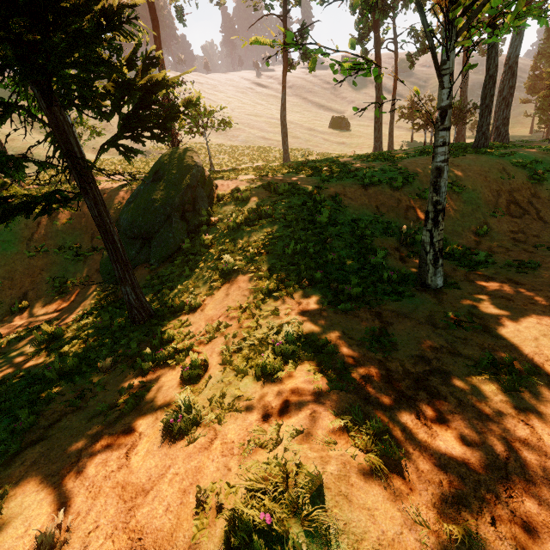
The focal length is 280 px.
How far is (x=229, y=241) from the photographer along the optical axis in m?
10.5

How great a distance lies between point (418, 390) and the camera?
14.3 feet

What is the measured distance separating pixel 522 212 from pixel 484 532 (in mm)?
13108

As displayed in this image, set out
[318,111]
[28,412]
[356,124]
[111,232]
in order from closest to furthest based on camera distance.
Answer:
1. [28,412]
2. [111,232]
3. [356,124]
4. [318,111]

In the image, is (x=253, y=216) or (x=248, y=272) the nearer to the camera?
(x=248, y=272)

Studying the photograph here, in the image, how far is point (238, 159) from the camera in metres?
30.3

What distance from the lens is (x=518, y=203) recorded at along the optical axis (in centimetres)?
1170

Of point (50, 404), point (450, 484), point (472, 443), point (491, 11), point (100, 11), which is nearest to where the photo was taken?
point (450, 484)

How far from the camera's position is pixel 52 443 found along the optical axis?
4422 millimetres

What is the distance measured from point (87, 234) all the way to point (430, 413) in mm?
14231

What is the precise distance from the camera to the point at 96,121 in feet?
146

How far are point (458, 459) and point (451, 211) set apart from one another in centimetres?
1111

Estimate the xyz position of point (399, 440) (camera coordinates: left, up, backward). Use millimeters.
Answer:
(-1556, -2073, -3445)

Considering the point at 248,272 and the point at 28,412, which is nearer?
the point at 28,412

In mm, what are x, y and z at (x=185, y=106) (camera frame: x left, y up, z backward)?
(2947, 5541, -9023)

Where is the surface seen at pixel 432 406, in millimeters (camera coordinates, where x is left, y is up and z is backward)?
(-2307, -1930, -4023)

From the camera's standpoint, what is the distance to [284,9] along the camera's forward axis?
23000mm

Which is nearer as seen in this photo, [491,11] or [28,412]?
[28,412]

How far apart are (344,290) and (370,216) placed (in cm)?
528

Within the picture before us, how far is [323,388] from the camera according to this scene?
418 cm

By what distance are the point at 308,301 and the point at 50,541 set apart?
5.71 meters

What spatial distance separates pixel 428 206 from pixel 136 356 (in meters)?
8.20

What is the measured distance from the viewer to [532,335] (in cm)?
538
